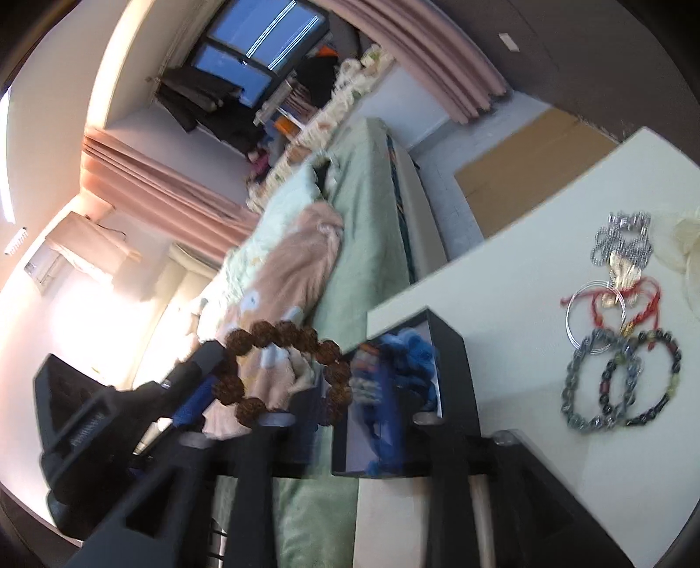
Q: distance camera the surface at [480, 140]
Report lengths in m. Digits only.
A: 1.109
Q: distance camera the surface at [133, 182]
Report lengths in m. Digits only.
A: 1.489
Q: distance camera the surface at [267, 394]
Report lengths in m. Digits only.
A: 0.378
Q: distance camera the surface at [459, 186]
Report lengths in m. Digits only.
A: 1.088
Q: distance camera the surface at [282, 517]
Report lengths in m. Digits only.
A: 0.271
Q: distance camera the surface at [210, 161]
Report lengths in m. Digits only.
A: 1.984
